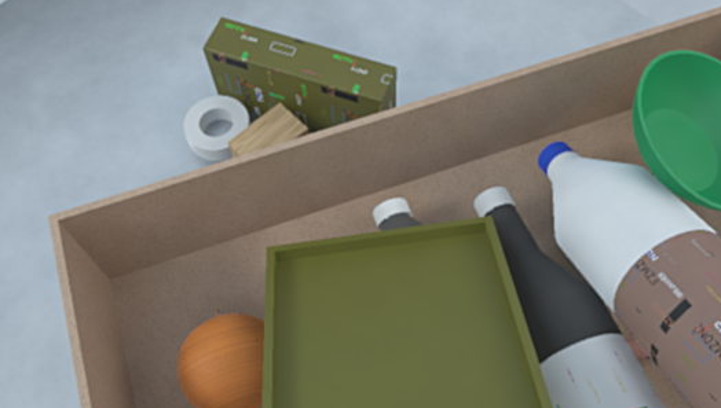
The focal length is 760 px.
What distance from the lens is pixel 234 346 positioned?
538 millimetres

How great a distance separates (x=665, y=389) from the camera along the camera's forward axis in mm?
593

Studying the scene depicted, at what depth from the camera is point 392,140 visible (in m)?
0.609

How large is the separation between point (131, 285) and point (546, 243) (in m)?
0.356

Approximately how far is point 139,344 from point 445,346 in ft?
0.867

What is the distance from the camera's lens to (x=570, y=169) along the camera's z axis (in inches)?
23.15

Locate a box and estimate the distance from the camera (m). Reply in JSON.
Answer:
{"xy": [296, 76], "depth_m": 0.639}

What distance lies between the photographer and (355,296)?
54.8cm

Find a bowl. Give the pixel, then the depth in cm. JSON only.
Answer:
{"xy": [707, 133], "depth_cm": 60.2}

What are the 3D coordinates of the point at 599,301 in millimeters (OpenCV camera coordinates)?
(171, 70, 544)

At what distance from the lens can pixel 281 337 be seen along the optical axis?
20.76 inches

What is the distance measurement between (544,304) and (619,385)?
2.87 inches

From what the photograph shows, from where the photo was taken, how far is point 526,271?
0.567 meters

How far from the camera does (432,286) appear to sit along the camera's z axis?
546 mm

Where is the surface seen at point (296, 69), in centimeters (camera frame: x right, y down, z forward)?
(-5.4, -11.5, 64.1)
